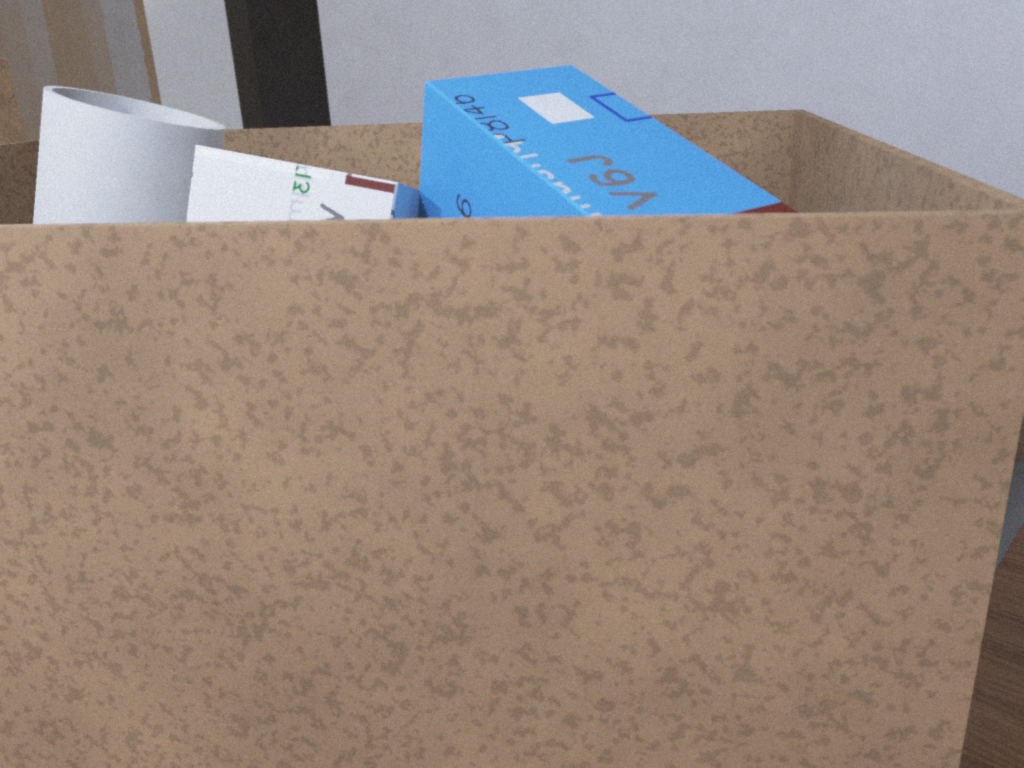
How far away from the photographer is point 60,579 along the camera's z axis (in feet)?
0.683

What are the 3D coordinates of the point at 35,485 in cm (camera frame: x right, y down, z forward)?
(-11.2, 2.4, 19.9)

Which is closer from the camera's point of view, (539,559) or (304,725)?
(539,559)

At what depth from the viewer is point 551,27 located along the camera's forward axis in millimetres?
1148

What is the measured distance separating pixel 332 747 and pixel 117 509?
3.10 inches

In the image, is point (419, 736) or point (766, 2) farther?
point (766, 2)

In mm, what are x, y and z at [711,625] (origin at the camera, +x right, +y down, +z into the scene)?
(42, 51, 181)

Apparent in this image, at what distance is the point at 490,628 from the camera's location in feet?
0.627

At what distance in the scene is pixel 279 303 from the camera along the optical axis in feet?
0.563

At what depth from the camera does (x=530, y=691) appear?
0.641 feet

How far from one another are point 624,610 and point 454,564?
0.038 m

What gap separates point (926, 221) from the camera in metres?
0.145

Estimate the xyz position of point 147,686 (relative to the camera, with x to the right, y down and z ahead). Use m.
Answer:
(-0.093, 0.077, 0.216)

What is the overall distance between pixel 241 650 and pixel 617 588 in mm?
94

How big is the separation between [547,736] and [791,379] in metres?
0.103

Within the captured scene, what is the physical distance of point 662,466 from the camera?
0.170m

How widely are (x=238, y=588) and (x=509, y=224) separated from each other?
10.9 centimetres

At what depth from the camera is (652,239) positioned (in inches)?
6.07

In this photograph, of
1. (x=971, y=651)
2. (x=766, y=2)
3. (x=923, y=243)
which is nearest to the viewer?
(x=923, y=243)

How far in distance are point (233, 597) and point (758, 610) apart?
4.71 inches

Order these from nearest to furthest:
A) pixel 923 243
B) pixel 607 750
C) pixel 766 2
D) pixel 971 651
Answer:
pixel 923 243
pixel 971 651
pixel 607 750
pixel 766 2

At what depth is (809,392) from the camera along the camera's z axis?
159mm
